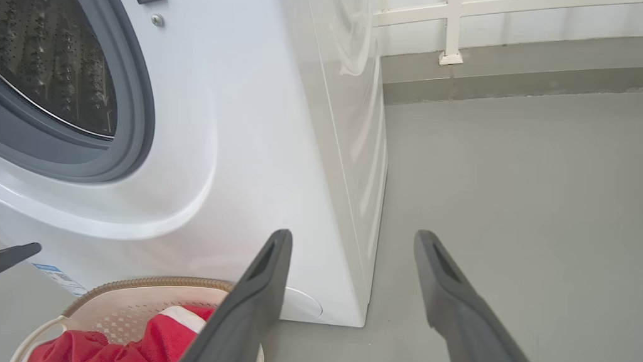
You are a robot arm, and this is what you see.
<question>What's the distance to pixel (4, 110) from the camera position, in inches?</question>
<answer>14.6 inches.</answer>
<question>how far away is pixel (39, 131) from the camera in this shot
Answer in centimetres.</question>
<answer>I'd say 38.3 centimetres.</answer>
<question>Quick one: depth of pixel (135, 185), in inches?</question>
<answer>13.5 inches or so.</answer>
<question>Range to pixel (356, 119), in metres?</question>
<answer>I'd say 0.351 metres.</answer>
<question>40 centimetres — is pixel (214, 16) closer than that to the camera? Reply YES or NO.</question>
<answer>YES</answer>
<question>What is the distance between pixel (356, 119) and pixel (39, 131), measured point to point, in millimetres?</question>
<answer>About 380 millimetres, straight-line.</answer>
